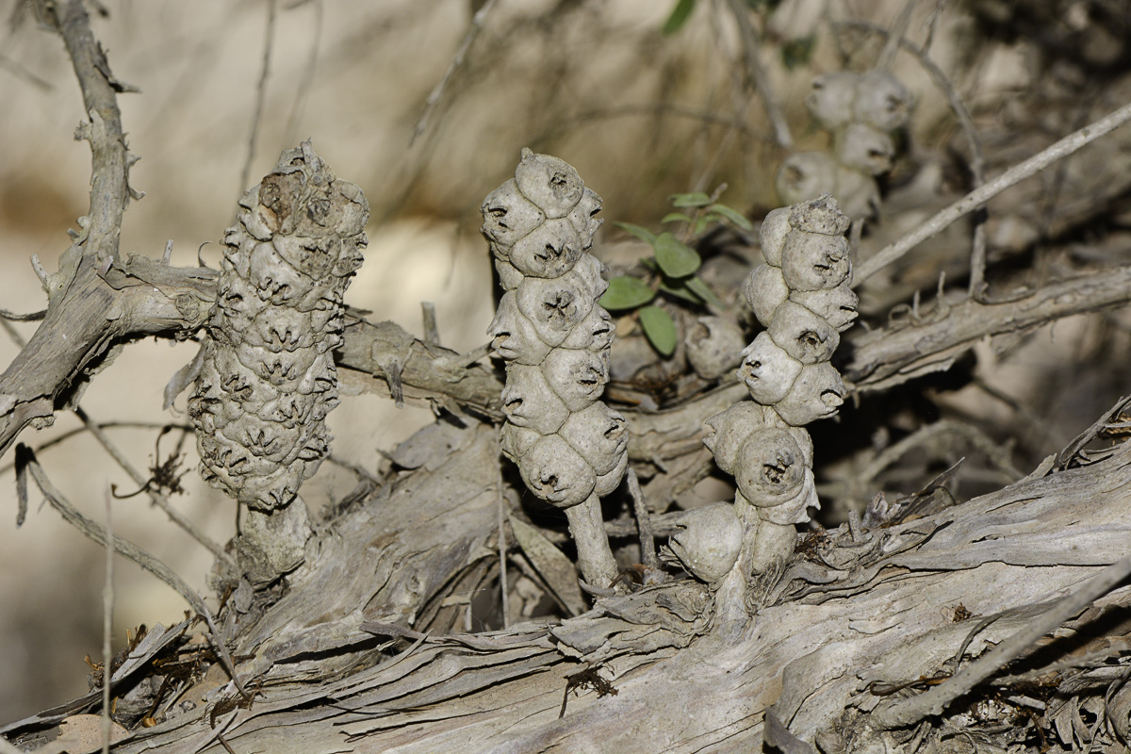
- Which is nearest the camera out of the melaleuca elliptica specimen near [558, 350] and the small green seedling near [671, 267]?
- The melaleuca elliptica specimen.
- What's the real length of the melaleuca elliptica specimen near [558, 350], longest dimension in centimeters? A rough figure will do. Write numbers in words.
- Six centimetres.
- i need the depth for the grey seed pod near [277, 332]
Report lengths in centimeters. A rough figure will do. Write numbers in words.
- Fifteen centimetres.
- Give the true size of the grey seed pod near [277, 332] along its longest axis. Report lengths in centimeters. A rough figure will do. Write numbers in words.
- Five centimetres.
